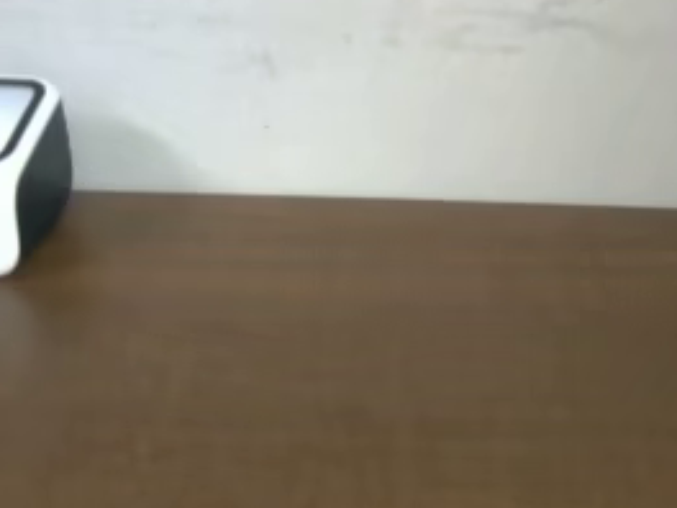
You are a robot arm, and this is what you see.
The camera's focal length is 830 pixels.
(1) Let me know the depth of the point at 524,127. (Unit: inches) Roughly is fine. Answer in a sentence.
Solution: The point at 524,127 lies at roughly 25 inches from the camera.
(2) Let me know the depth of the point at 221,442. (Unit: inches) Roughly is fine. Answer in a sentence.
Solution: The point at 221,442 lies at roughly 15 inches from the camera.
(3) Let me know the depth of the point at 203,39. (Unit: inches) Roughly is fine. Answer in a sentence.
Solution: The point at 203,39 lies at roughly 24 inches from the camera.
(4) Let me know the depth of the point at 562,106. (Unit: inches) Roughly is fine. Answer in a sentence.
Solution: The point at 562,106 lies at roughly 24 inches from the camera.
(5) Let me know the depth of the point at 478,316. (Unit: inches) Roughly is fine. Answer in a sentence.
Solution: The point at 478,316 lies at roughly 19 inches from the camera.
